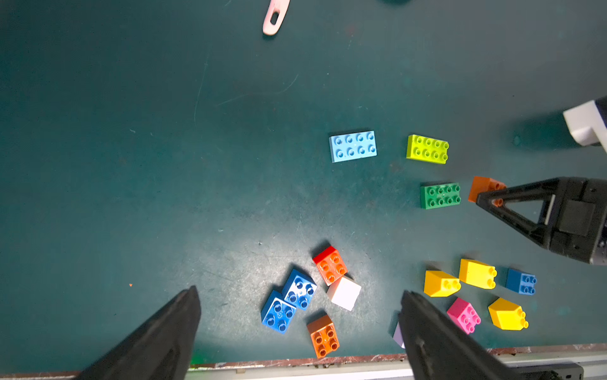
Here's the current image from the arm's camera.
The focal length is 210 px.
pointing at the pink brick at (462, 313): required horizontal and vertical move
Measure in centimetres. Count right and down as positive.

(+24.3, +21.5)

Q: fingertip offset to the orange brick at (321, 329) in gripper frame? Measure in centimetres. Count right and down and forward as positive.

(+2.6, +18.3, +9.9)

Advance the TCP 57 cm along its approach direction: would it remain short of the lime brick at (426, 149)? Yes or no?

no

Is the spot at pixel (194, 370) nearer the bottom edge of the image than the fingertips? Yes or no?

yes

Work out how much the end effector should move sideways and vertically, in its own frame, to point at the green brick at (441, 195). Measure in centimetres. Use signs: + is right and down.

(+20.7, +6.6)

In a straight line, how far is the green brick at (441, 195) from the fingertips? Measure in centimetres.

30.1

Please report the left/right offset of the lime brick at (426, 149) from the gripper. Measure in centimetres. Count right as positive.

+18.3

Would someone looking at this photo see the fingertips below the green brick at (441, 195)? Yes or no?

yes

